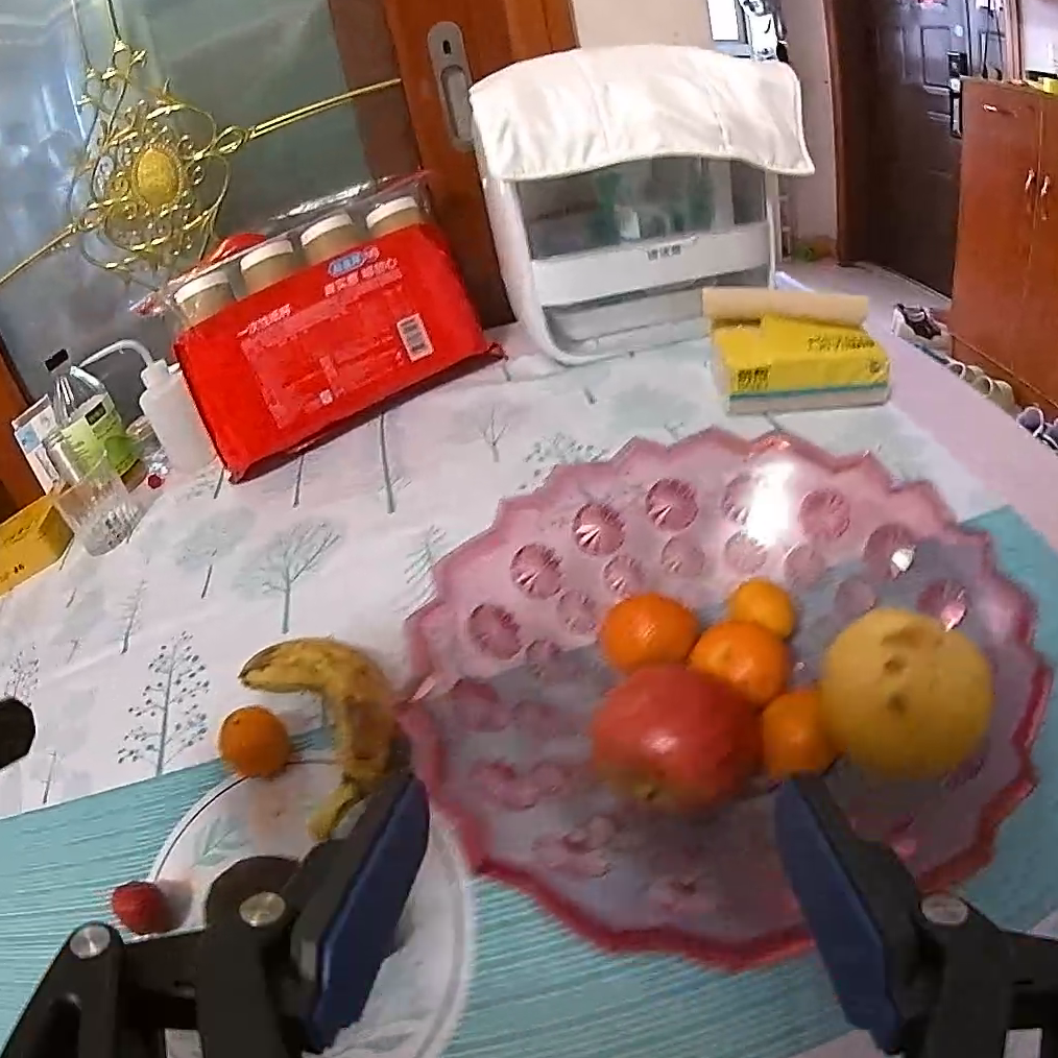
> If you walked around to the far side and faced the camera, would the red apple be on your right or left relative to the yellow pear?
Right
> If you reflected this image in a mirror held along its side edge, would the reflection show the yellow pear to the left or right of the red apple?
Left
